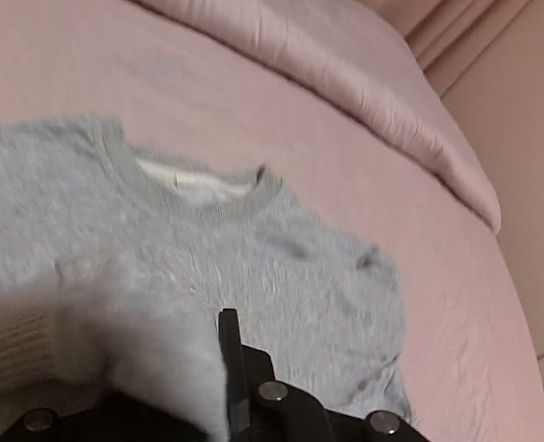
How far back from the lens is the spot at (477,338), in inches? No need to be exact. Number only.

18

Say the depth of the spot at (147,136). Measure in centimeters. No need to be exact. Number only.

27

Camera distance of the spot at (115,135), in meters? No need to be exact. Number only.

0.24

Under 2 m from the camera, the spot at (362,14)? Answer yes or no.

Yes

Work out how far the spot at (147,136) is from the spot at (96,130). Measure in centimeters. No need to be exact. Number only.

5

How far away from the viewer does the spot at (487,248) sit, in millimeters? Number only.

743

